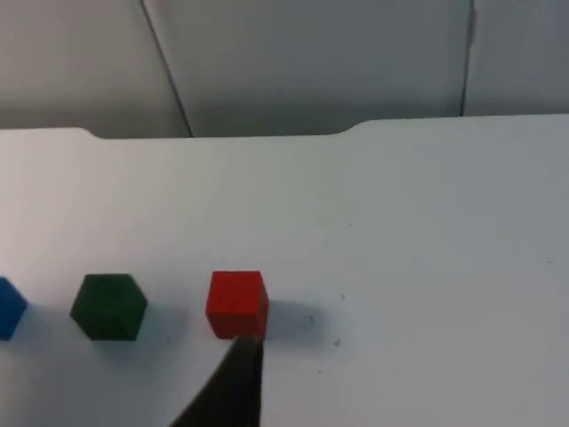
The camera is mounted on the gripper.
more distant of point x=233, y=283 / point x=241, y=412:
Point x=233, y=283
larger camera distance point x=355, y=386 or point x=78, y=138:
Point x=78, y=138
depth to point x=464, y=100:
74.7 cm
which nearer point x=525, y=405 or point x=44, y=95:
Point x=525, y=405
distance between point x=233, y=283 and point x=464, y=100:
43.7 cm
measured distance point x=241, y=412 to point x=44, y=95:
87.4 cm
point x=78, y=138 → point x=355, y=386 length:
55.2 cm
